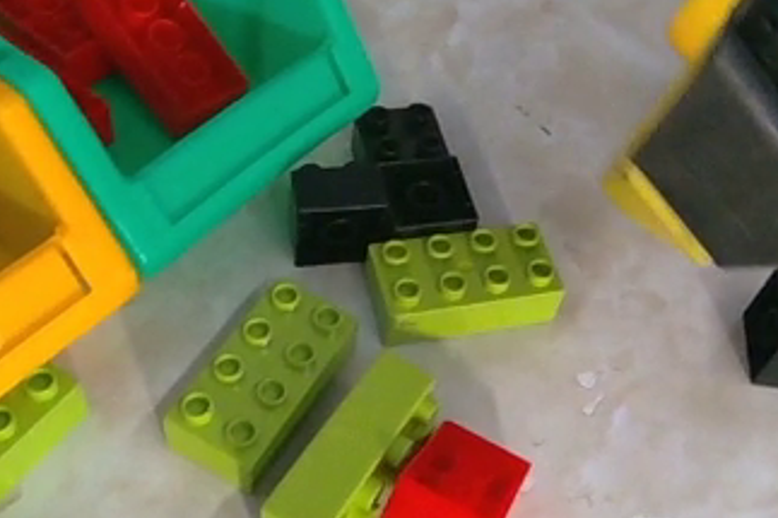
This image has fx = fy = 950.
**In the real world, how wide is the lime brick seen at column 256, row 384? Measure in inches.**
1.3 in.

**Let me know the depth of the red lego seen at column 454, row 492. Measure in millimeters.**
270 mm.

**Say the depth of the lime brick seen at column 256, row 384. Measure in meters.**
0.293 m.

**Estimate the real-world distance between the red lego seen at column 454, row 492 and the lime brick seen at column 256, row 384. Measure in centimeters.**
7.1 cm.

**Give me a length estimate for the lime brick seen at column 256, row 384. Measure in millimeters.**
65 mm.

